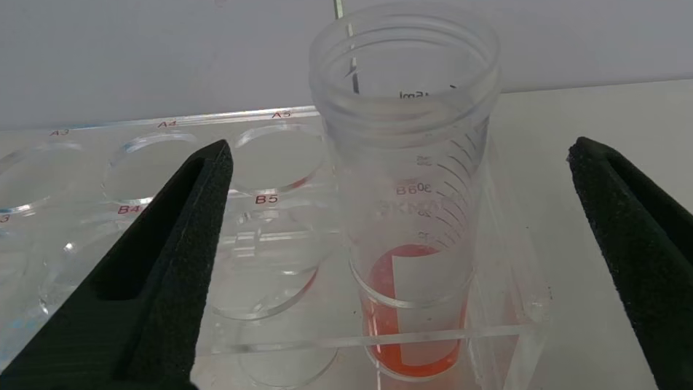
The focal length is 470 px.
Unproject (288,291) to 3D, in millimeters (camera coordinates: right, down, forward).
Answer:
(-23, 39, 193)

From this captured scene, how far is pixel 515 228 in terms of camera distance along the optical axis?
21.0 centimetres

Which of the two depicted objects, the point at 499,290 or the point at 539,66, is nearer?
the point at 499,290

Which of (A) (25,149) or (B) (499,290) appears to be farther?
(A) (25,149)

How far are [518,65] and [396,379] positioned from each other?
17.9 cm

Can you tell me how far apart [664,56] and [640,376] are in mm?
185

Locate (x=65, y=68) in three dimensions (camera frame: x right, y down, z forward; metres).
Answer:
(-0.156, -0.070, 0.262)

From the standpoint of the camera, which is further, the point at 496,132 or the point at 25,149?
the point at 25,149

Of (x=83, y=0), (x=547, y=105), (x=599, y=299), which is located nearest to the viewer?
(x=599, y=299)

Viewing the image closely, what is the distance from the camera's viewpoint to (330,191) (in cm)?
22.6

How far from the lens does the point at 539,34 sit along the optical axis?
0.239m

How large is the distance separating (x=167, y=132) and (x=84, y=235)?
74 millimetres

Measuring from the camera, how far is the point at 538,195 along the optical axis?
22.1cm

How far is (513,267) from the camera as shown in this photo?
196 millimetres

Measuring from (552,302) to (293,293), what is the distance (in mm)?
103

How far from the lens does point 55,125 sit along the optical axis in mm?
294

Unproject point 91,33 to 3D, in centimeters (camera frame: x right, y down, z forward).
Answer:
(-13.3, -8.4, 24.5)

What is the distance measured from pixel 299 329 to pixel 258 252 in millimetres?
41

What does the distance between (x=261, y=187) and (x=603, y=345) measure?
159mm

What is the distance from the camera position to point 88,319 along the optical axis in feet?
0.236

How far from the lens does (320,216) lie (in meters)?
0.216

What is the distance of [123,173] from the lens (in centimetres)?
25.9

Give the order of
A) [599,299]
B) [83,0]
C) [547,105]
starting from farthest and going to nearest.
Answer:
[547,105] > [83,0] > [599,299]
